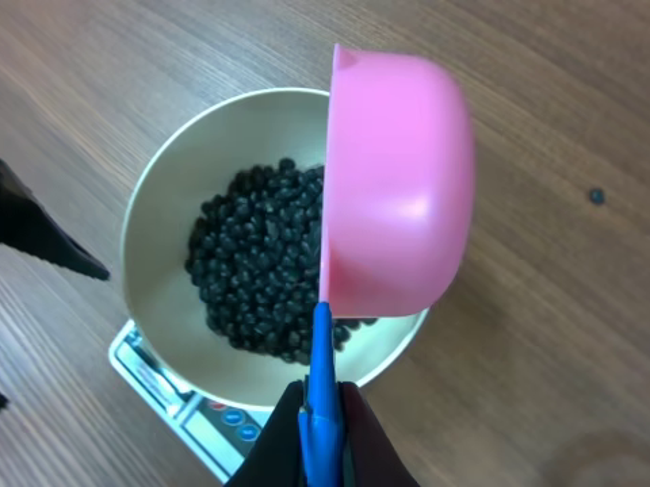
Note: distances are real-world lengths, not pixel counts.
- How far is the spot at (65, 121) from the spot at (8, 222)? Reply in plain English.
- About 24.2 cm apart.
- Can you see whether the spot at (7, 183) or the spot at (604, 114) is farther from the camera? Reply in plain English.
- The spot at (604, 114).
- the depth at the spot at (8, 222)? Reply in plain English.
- 18.3 cm.
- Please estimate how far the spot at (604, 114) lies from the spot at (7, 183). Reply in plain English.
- The distance is about 36.4 cm.
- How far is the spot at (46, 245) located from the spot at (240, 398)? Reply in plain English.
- Looks like 11.6 cm.
